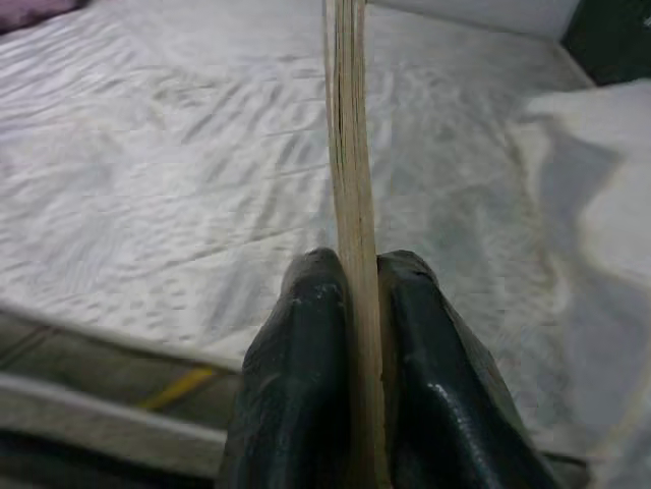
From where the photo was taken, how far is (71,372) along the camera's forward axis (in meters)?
0.361

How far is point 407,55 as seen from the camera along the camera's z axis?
1.002 m

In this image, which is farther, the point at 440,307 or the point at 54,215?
the point at 54,215

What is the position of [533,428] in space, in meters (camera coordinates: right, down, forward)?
(0.176, 0.156, 0.346)

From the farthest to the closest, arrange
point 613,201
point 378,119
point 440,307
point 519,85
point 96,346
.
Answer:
point 519,85, point 378,119, point 613,201, point 96,346, point 440,307

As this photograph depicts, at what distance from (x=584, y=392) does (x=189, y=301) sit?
13.98 inches

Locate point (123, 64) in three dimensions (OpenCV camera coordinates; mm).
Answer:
(-360, -319, 742)

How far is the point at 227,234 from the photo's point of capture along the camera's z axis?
45.6cm

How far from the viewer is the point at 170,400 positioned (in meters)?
0.353

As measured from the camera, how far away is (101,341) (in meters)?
0.351

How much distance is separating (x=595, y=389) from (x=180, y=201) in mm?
452

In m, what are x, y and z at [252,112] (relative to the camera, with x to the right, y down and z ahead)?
(-0.117, -0.212, 0.673)

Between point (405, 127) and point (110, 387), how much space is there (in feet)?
1.897

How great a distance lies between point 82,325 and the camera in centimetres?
35.7

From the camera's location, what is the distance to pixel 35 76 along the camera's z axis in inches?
26.16

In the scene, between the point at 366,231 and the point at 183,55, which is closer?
the point at 366,231

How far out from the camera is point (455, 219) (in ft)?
1.786

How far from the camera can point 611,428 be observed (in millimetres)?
310

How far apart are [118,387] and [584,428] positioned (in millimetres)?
390

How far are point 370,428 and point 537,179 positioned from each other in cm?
58.3

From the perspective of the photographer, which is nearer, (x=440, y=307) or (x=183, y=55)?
(x=440, y=307)

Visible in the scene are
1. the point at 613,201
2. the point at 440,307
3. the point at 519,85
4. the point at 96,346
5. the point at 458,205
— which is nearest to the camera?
the point at 440,307
